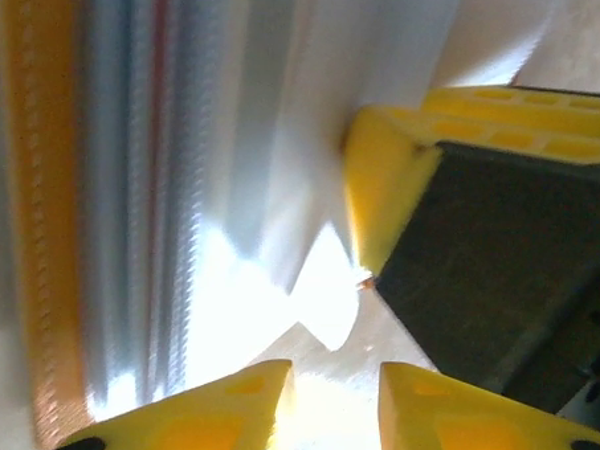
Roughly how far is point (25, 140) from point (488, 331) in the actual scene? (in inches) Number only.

3.4

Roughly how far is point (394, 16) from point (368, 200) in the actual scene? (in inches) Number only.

1.7

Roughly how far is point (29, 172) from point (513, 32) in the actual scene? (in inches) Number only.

5.8

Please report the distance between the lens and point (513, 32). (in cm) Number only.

16.3

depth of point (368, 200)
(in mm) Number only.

113

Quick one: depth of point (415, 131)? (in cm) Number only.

10.1

